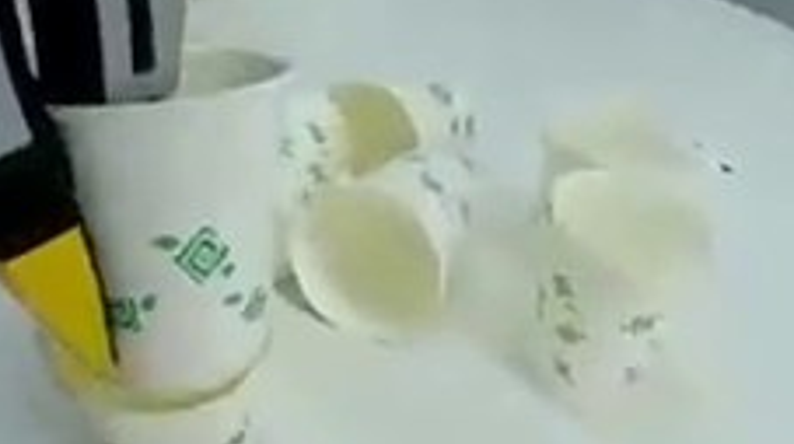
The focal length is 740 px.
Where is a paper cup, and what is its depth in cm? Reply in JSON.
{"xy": [173, 173], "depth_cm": 16.1}
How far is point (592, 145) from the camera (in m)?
0.327
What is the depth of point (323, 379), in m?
0.309
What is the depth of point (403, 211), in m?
0.301
